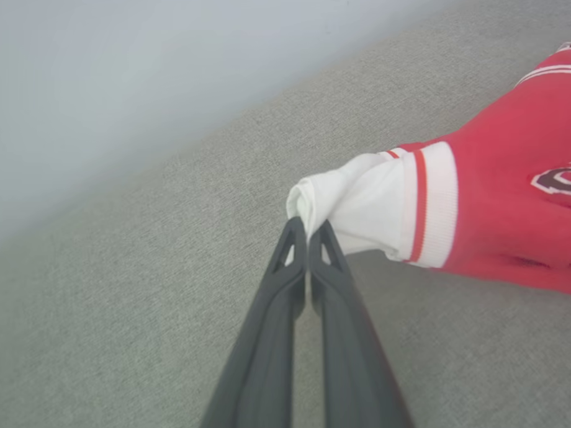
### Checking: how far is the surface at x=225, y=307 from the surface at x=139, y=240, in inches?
around 4.2 in

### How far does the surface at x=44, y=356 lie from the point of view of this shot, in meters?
around 0.242 m

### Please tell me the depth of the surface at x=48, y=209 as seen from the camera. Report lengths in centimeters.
around 45.4 cm

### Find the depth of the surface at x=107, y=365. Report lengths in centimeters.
around 22.4 cm

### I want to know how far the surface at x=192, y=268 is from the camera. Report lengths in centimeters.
around 24.2 cm

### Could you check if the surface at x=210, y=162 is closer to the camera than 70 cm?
yes

